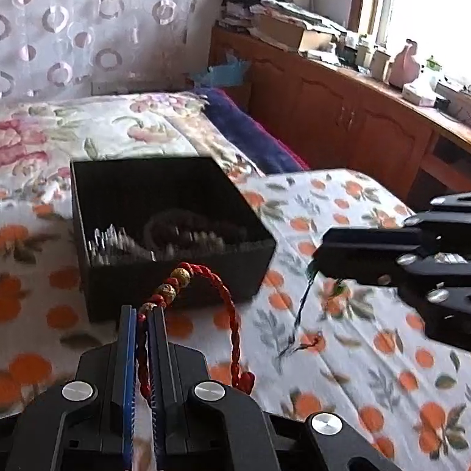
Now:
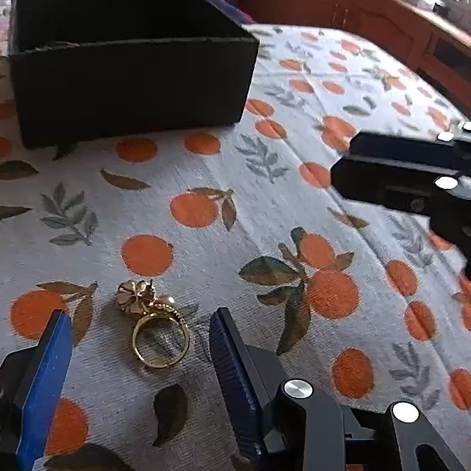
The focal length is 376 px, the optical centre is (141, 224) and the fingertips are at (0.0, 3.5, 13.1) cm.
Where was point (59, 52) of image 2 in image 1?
[124, 265]
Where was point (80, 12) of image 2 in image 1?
[126, 186]
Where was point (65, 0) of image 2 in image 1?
[114, 173]
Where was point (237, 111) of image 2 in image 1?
[256, 288]
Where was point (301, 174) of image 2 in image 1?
[301, 342]
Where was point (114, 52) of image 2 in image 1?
[168, 266]
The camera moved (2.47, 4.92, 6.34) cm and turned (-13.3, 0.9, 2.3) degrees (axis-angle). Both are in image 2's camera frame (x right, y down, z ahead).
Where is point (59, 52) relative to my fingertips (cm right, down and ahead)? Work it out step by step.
In image 1: (124, 265)
Lens distortion: too large to triangulate
Estimated depth ≈ 15.2 cm
Right of the camera ≈ -3.7 cm
Down from the camera ≈ -7.7 cm
Offset = (right, down, depth) - fingertips = (-3.7, -7.7, 15.2) - (0.0, 3.5, 13.1) = (-3.7, -11.2, 2.1) cm
Is that point where the fingertips would close? no
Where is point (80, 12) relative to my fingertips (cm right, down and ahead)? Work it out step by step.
In image 1: (126, 186)
Lens distortion: too large to triangulate
Estimated depth ≈ 24.4 cm
Right of the camera ≈ -4.6 cm
Down from the camera ≈ -15.7 cm
Offset = (right, down, depth) - fingertips = (-4.6, -15.7, 24.4) - (0.0, 3.5, 13.1) = (-4.6, -19.2, 11.3) cm
Is that point where the fingertips would close? no
